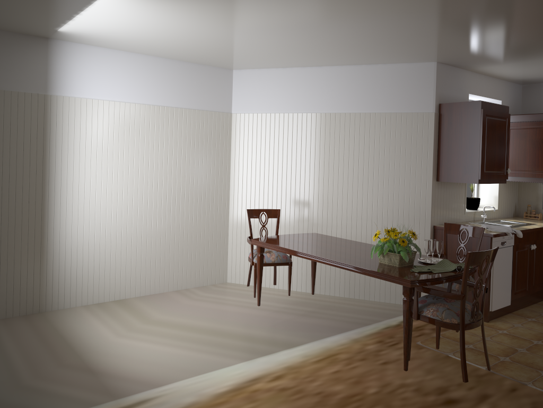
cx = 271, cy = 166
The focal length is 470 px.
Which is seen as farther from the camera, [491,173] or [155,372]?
[491,173]

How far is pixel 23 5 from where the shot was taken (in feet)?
10.7

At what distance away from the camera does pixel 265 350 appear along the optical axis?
138 inches

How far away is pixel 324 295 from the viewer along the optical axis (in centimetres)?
503

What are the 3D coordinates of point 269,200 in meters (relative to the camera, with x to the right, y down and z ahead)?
(-0.03, 0.38, 5.25)

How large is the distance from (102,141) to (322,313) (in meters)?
2.66

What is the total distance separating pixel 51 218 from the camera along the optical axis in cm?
423

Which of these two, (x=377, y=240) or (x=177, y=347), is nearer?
(x=177, y=347)

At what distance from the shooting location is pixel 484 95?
5.26 m

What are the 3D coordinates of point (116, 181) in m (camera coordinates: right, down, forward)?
(-1.51, 0.15, 4.59)

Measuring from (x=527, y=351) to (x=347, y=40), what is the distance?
2844 mm

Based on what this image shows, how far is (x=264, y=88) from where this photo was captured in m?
5.28

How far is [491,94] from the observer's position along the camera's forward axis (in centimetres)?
536

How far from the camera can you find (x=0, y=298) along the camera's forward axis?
400 centimetres

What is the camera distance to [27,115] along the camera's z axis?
4088 mm

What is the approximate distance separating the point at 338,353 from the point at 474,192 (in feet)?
10.4

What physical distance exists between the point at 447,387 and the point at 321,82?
3147 millimetres

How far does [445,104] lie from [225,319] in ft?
9.66

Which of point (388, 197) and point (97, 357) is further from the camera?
point (388, 197)

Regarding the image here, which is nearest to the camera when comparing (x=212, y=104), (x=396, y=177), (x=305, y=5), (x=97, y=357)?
(x=305, y=5)

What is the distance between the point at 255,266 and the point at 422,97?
92.9 inches

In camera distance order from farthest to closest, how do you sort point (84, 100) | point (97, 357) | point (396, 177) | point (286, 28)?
point (396, 177) → point (84, 100) → point (286, 28) → point (97, 357)

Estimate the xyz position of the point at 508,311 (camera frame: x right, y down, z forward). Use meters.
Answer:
(2.30, 1.40, 4.55)
